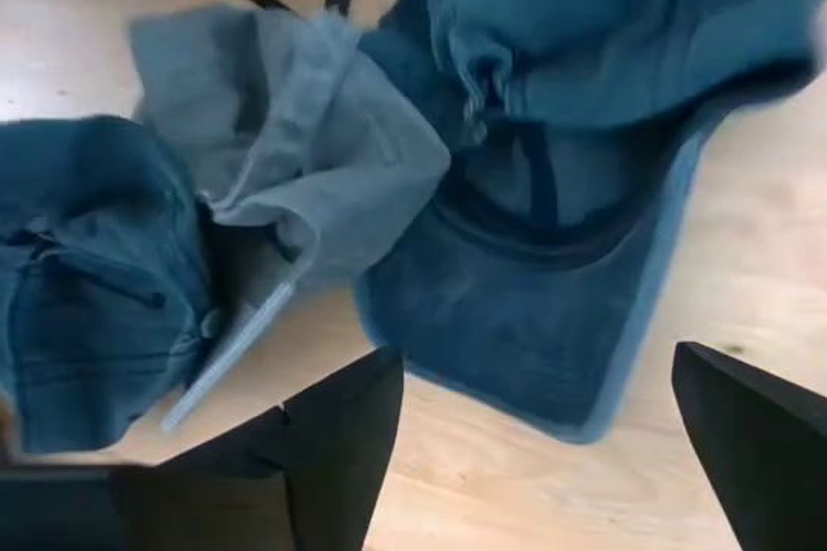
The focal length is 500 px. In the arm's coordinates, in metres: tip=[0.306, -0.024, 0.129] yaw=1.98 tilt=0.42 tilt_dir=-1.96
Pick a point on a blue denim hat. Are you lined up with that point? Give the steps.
Blue denim hat: at (103, 296)
Spot straight below the gripper: (588, 308)
Error right in the image ~ -0.284 m
Error up in the image ~ -0.006 m (as if seen from straight overhead; perspective puts the point's pixel above the landing spot)
Image right, in the arm's axes = (cos(yaw), sin(yaw)) = (cos(1.98), sin(1.98)) = (-0.398, 0.917)
Image up, in the arm's axes = (-sin(yaw), cos(yaw)) = (-0.917, -0.398)
Move = error right * image right + error up * image up = -0.284 * (-0.398, 0.917) + (-0.006) * (-0.917, -0.398) = (0.119, -0.258) m
New position = tip + move = (0.306, -0.024) + (0.119, -0.258) = (0.425, -0.282) m
Length of the move = sqrt(0.119**2 + (-0.258)**2) = 0.284 m
Lined up (within 0.02 m)? 0.284 >= 0.02, so no
